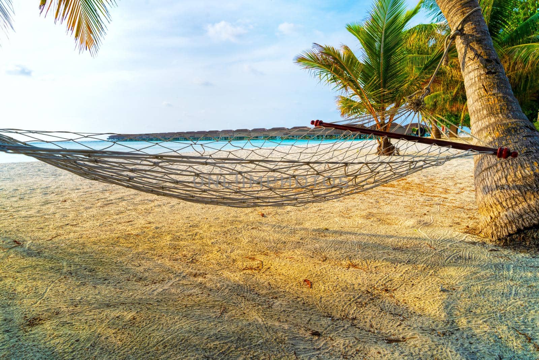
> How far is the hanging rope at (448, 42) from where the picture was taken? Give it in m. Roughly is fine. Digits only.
2.2
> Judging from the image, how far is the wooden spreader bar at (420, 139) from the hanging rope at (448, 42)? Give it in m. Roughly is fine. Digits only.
0.7
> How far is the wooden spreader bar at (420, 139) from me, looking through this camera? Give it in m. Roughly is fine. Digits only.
2.0
